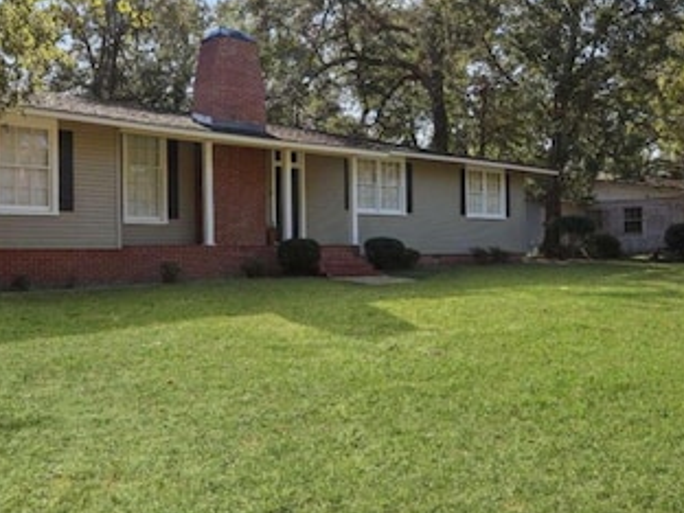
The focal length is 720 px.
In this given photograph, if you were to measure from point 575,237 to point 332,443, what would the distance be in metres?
23.1

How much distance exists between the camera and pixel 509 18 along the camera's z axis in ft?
79.9

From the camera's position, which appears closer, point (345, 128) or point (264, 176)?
point (264, 176)

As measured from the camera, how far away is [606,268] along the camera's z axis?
18.8 meters

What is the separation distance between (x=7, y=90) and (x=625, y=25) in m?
21.6

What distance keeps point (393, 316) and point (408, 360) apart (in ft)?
8.03

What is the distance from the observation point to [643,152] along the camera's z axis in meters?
29.1

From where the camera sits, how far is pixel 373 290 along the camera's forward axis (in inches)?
466

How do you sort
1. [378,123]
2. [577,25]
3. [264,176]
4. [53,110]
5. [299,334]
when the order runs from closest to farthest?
[299,334]
[53,110]
[264,176]
[577,25]
[378,123]

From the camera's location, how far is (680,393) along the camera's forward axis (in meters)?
5.42

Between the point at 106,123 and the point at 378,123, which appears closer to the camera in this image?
the point at 106,123

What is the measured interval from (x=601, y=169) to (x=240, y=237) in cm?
1679

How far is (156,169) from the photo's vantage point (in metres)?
13.8

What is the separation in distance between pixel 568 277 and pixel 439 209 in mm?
5159

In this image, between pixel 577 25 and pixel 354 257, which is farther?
pixel 577 25

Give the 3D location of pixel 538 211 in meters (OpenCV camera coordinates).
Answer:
(9.00, -2.09, 35.44)

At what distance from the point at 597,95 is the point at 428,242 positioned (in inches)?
359

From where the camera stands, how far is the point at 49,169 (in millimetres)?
11594

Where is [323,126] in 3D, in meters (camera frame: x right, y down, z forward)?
(-0.89, -5.52, 30.75)

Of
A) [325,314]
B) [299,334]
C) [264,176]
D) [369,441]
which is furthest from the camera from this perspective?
[264,176]

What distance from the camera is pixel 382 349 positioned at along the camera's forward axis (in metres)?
6.61

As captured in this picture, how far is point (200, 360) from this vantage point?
6082 millimetres

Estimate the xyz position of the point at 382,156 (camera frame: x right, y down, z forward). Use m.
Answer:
(0.91, -2.41, 17.75)
